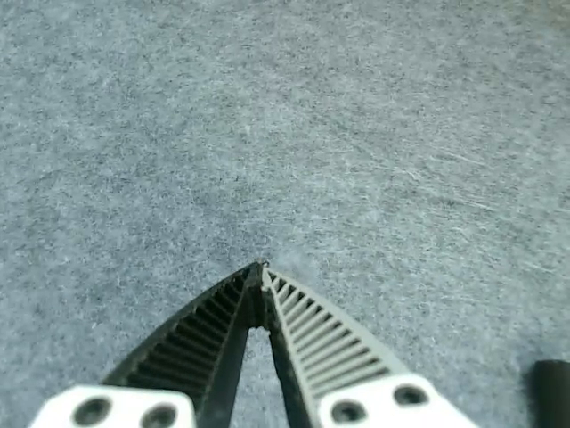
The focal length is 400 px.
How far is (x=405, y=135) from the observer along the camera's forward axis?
21.3cm

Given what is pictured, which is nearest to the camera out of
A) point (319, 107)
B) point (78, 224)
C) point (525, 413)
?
point (525, 413)

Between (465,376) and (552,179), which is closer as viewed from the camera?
(465,376)

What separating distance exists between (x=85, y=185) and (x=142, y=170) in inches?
1.15

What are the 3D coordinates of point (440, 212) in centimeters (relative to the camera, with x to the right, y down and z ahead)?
(7.4, -0.1, 19.4)

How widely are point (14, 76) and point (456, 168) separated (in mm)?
253

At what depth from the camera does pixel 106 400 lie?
7.2cm

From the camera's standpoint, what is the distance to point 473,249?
0.187 m

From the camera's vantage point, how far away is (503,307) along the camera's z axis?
17.6 cm

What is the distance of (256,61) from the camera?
23.6 centimetres

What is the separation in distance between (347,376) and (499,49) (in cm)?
22.9

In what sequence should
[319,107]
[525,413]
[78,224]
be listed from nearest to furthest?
[525,413] < [78,224] < [319,107]

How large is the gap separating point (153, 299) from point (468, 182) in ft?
0.525

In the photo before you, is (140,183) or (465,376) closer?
(465,376)

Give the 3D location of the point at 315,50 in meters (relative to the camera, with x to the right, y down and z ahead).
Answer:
(0.017, -0.097, 0.239)

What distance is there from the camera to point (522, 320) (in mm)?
173

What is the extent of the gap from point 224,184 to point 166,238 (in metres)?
0.039

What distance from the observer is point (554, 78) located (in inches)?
8.90

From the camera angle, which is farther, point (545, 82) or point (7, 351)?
point (545, 82)

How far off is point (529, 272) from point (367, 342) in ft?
0.419

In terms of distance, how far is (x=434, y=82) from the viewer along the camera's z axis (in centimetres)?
22.7

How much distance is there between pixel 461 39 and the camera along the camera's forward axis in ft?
0.786

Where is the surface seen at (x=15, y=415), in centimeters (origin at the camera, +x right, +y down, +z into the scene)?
(-10.9, 8.0, 16.0)
